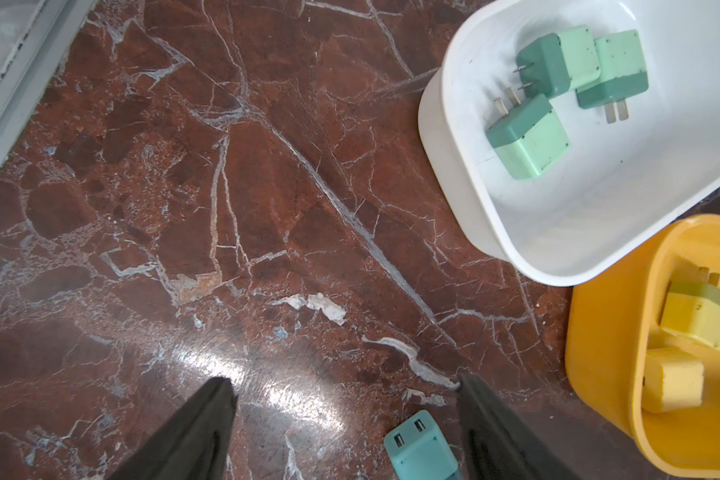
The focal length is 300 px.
1. my fingertips and the white bin located at (563, 222): how far apart?
Options: 0.231m | 0.125m
0.231m
2. my fingertips and the yellow bin located at (625, 311): how far apart?
Options: 0.362m | 1.024m | 0.609m | 0.215m
0.215m
3. my fingertips and the teal-green plug located at (527, 138): how far apart?
Options: 0.205m | 0.098m | 0.047m
0.205m
4. my fingertips and the teal blue plastic plug located at (423, 462): how far apart?
Options: 0.162m | 0.114m
0.162m
